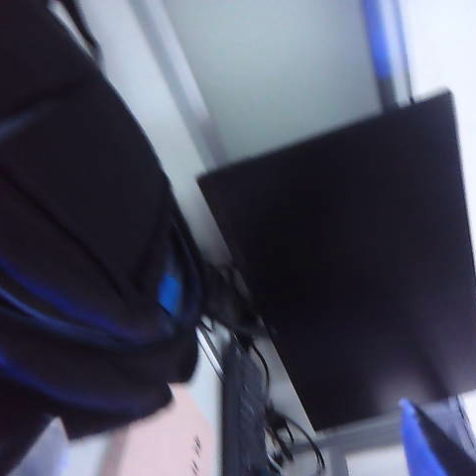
[request] Moving left or right — which one takes the gripper toward the book?
[reply] Left.
[request] In which direction, left or right, would the backpack at 49,228 need to slide to be horizontally centred in this wrist-camera image?
[reply] Right.
[request] If the robot picked up the backpack at 49,228 and set it down at the book, would the object move farther from the camera or closer to the camera?
[reply] Farther.
[request] In the wrist camera image, which vertical direction is the backpack at 49,228 from the book? Reply with down or up.
[reply] Up.
